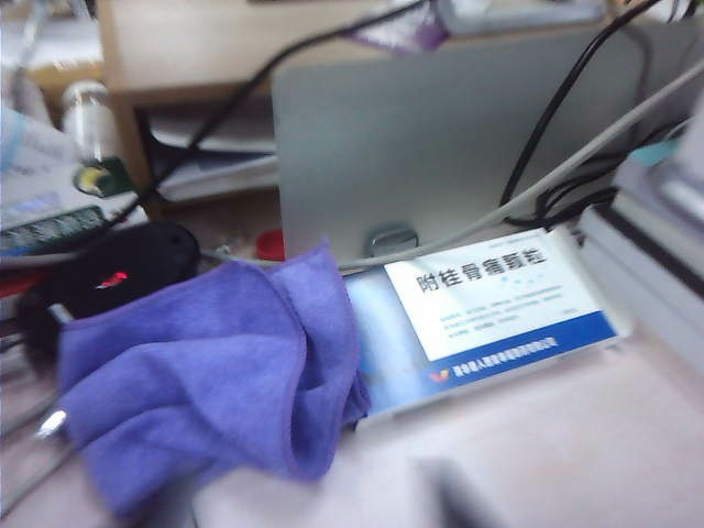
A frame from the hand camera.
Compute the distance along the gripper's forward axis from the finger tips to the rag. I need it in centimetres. About 14.0 cm along the axis.
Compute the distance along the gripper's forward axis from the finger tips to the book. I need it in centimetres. About 22.1 cm along the axis.
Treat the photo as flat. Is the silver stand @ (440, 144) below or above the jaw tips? The silver stand @ (440, 144) appears above the jaw tips in the photo.
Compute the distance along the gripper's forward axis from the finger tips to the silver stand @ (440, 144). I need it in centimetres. About 29.1 cm along the axis.
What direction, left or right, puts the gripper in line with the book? Right, that's it.
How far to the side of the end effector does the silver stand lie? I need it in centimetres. From here, 6.3 cm right.
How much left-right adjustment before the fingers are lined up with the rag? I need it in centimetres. 7.2 cm left.
